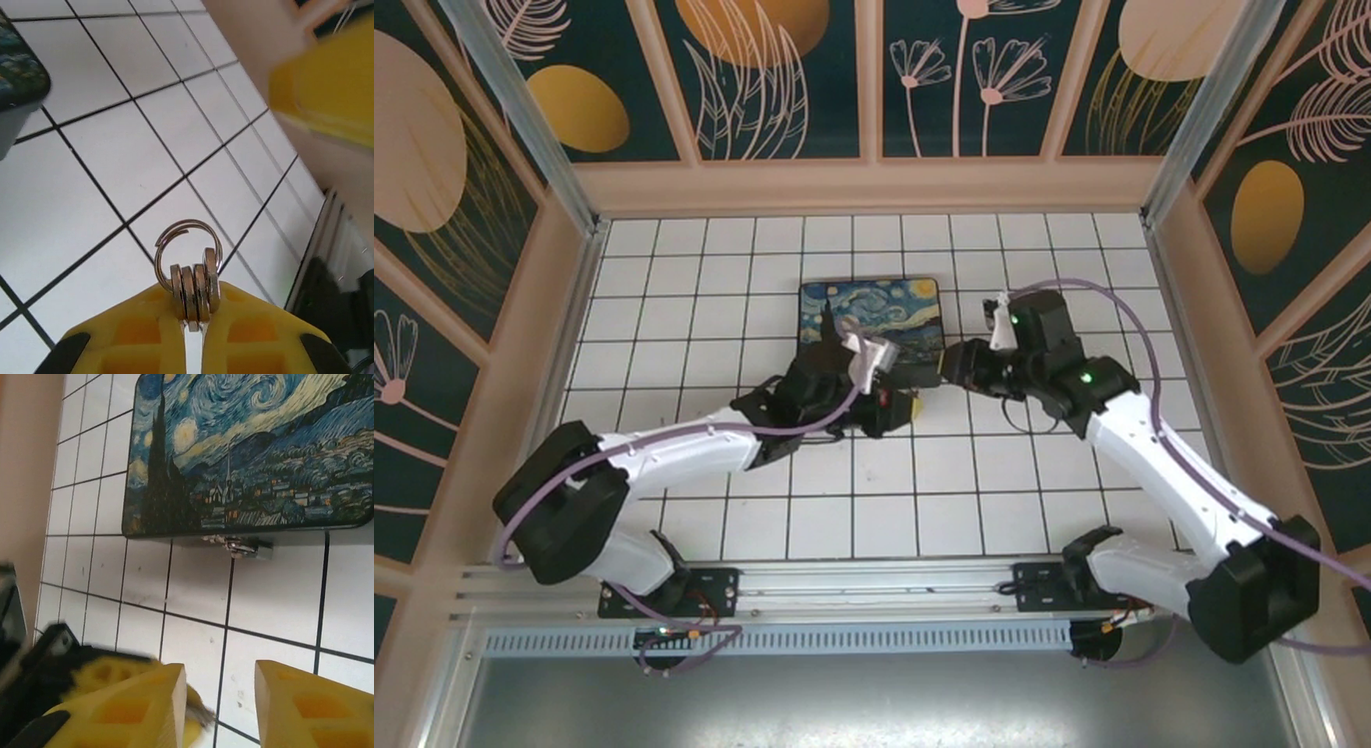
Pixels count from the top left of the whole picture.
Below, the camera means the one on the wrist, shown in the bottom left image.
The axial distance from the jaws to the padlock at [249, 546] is 17.7 centimetres.
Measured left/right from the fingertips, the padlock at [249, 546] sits 2.9 centimetres to the right.
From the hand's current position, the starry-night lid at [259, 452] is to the right.
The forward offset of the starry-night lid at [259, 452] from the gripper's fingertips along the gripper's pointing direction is 16.1 centimetres.
